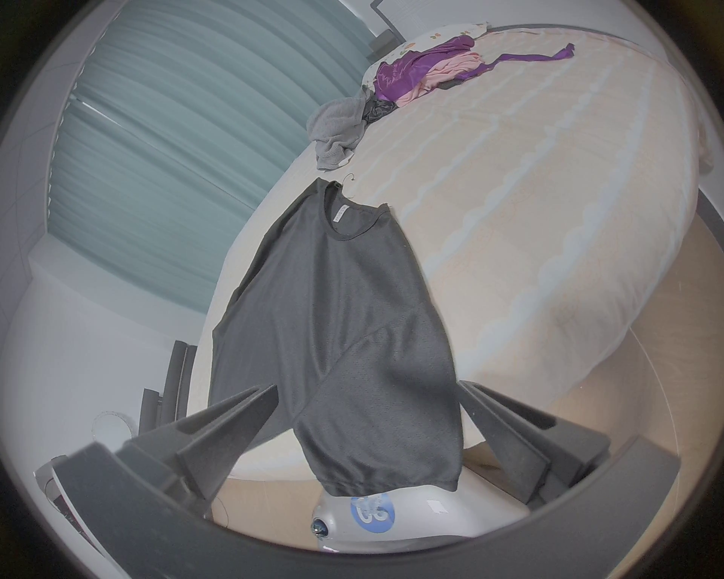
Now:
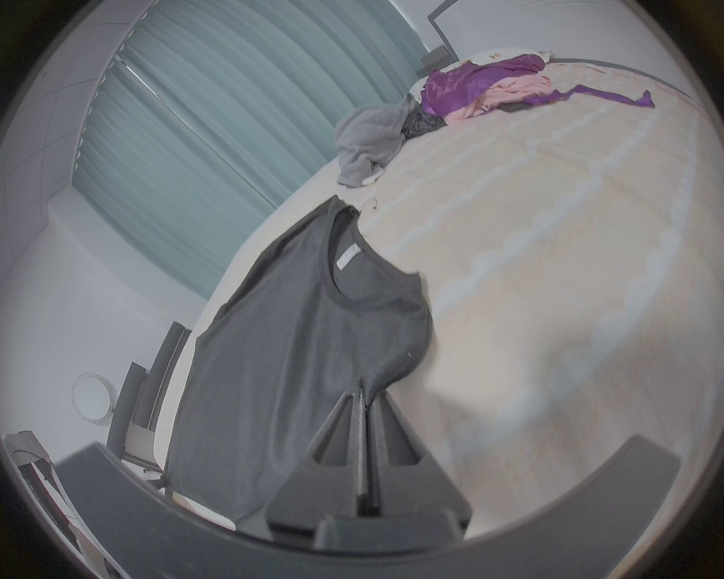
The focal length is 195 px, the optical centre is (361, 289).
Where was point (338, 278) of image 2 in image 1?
[337, 227]
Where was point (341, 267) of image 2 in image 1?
[337, 220]
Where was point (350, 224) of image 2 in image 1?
[336, 194]
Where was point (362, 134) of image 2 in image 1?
[332, 126]
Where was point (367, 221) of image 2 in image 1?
[349, 189]
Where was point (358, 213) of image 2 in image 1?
[340, 185]
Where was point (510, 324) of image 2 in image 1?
[440, 210]
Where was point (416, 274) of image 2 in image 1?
[384, 204]
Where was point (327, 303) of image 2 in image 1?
[334, 242]
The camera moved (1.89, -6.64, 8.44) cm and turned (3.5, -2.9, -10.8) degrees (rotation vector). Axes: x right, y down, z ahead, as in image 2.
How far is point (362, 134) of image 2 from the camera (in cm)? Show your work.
Same point in image 1: (332, 126)
Lens distortion: too large to triangulate
Depth by eye ~ 32.0 cm
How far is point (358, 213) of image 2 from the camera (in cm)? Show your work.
Same point in image 1: (340, 185)
Lens distortion: too large to triangulate
Depth by eye ~ 26.6 cm
